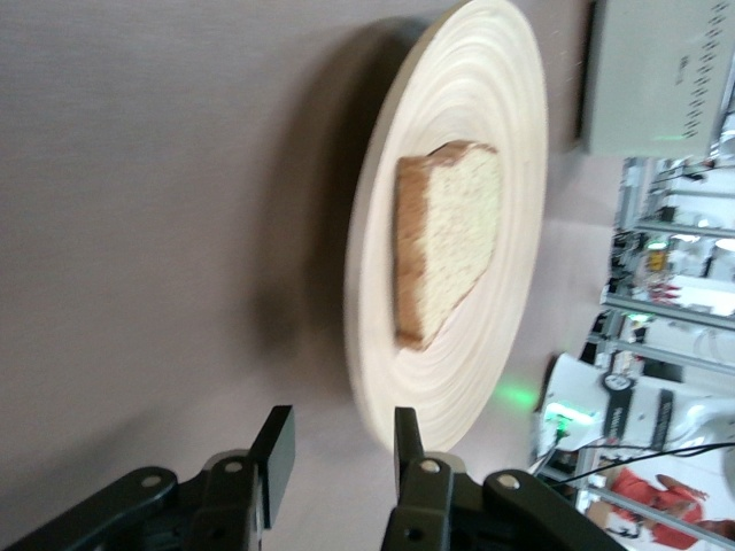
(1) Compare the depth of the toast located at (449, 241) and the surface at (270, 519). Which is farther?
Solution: The toast located at (449, 241).
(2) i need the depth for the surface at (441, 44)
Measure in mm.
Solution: 219 mm.
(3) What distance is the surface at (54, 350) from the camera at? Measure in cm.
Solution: 13.7 cm.
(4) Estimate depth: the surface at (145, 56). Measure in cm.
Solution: 14.3 cm.
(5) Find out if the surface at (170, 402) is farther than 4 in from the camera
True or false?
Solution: True.
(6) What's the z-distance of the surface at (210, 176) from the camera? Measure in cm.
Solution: 17.1 cm.
